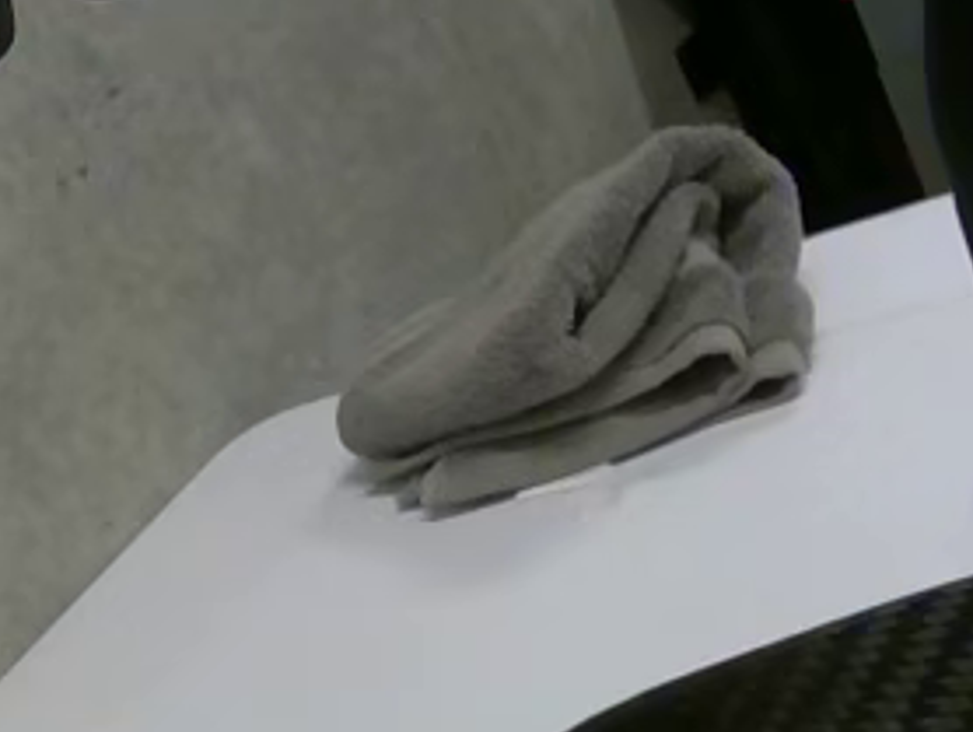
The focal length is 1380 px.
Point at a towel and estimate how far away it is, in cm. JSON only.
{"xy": [649, 309], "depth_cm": 60.4}
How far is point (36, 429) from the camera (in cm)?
85.1
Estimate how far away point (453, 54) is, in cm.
134.0
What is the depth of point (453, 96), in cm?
132.6
